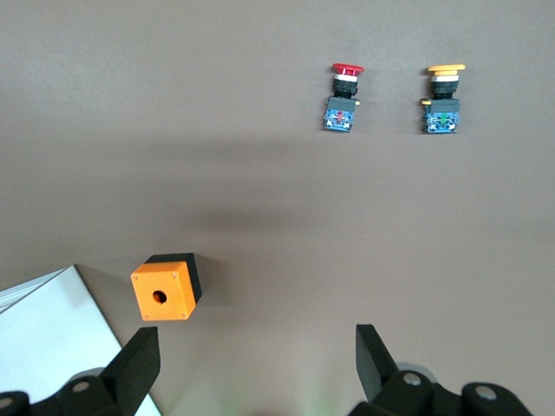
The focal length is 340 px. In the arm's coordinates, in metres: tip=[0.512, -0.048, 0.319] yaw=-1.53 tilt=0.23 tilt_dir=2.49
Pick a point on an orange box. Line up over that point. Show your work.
Orange box: at (166, 285)
Spot straight below the gripper: (302, 187)
Offset right in the picture ~ -0.185 m
Offset up in the picture ~ -0.132 m
Picture right, in the arm's axes = (cos(yaw), sin(yaw)) = (cos(-1.53), sin(-1.53)) = (0.041, -0.999)
Picture up, in the arm's axes = (-sin(yaw), cos(yaw)) = (0.999, 0.041)
Move = offset right * picture right + offset up * picture up = -0.185 * (0.041, -0.999) + (-0.132) * (0.999, 0.041) = (-0.139, 0.179) m
Goal = tip + move = (0.512, -0.048) + (-0.139, 0.179) = (0.373, 0.131) m
Distance to move = sqrt((-0.139)**2 + 0.179**2) = 0.227 m
Lined up already (within 0.02 m)? 0.227 >= 0.02, so no
